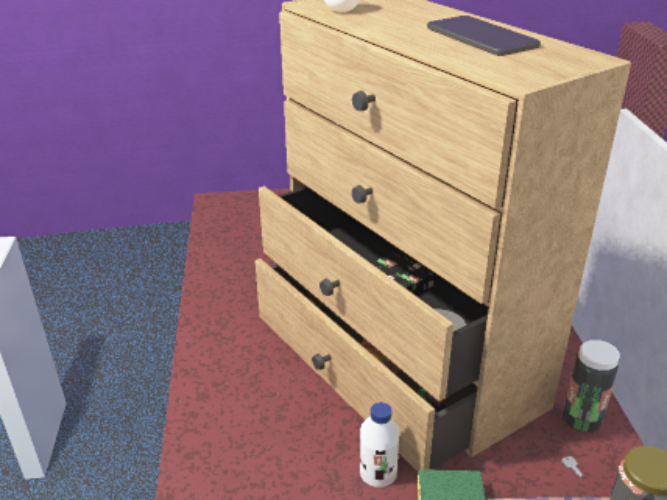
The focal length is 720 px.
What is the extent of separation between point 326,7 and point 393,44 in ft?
0.697

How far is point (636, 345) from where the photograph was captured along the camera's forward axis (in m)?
1.797

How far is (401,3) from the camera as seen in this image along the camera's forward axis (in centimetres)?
112.5

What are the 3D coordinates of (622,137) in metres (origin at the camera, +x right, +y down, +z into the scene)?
(0.724, -0.279, 1.829)

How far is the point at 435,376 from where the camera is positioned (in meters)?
0.971

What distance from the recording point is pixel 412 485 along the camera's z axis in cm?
104.4

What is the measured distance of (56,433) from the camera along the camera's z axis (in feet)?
7.014

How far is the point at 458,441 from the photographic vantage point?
106.9cm

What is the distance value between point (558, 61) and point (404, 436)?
0.557 meters

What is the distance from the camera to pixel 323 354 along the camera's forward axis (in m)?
1.198

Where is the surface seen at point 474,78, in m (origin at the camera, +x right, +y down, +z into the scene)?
(0.162, -0.196, 0.843)

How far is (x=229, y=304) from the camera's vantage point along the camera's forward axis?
56.33 inches

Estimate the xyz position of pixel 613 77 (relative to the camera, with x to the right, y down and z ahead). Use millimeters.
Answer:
(331, -204, 867)

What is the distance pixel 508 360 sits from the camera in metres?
1.023
